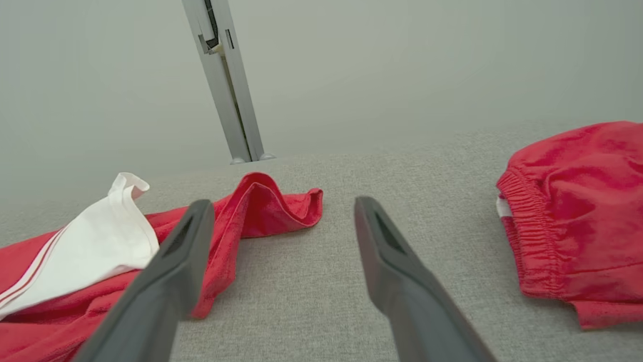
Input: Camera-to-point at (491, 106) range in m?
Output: roughly 0.731 meters
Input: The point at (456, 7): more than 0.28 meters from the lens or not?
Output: yes
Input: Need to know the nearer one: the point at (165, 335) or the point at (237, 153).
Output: the point at (165, 335)
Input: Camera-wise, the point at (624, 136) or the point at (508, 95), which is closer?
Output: the point at (624, 136)
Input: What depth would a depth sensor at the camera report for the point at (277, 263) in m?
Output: roughly 0.274 meters
